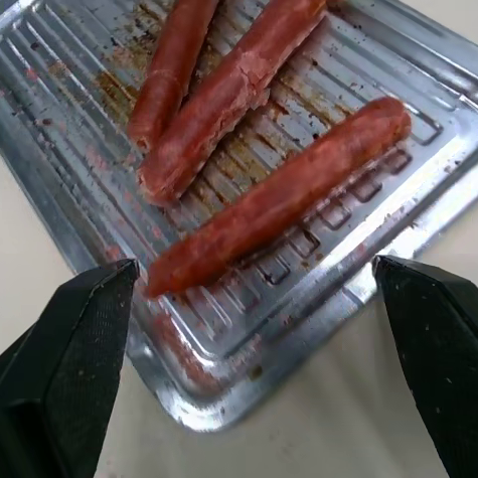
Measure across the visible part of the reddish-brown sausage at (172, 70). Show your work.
Physical size ≈ 1.5 cm
Opposite edges: (151, 62), (191, 77)
Size in pixels = √((191 - 151)² + (77 - 62)²) = 43 px
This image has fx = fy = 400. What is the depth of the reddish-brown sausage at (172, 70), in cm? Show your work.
Depth = focal length · physical size / size in pixels = 400 · 1.5 / 43 = 14.0 cm
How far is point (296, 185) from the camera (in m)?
0.106
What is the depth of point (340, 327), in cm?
10.7
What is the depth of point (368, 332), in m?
0.106
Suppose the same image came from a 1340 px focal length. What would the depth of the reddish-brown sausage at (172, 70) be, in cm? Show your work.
Depth = focal length · physical size / size in pixels = 1340 · 1.5 / 43 = 46.7 cm
